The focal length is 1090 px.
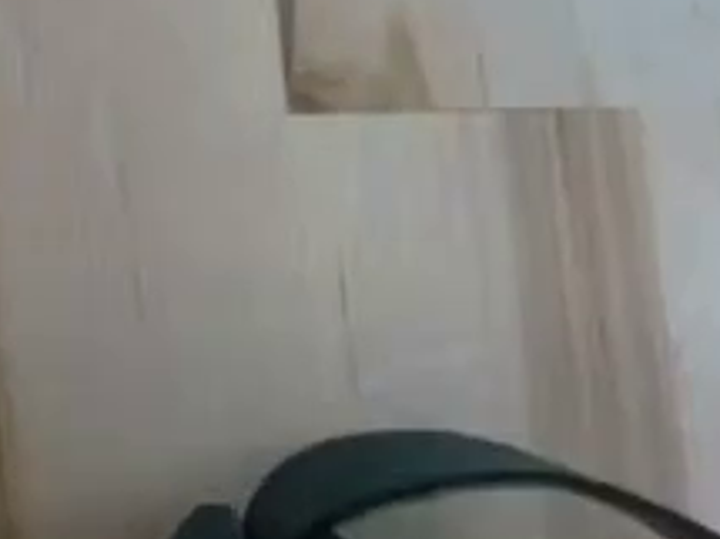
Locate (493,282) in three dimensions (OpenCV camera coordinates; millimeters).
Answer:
(14, 2, 126)

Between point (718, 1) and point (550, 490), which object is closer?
point (550, 490)

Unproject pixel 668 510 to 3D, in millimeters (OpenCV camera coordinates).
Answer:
(34, 27, 127)

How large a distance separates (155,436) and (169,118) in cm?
3.3

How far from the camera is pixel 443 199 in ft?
0.411

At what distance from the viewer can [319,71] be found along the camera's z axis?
4.82 inches

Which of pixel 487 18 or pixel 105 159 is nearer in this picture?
pixel 105 159

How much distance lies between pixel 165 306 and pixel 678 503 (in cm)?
6.3

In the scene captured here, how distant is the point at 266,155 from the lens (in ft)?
0.387

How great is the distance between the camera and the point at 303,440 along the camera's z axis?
0.373 feet

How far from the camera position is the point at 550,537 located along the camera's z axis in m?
0.122

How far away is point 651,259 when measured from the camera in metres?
0.134

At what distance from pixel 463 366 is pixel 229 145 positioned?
0.035m

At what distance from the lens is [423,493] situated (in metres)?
0.113

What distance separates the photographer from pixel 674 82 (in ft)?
0.459

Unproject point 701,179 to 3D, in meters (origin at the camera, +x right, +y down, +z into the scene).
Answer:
(0.039, -0.010, 0.139)

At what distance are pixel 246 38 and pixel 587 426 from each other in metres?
0.057

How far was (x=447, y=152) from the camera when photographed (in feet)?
0.415

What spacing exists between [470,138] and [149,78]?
0.121 feet

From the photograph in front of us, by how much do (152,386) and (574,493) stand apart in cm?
4.9
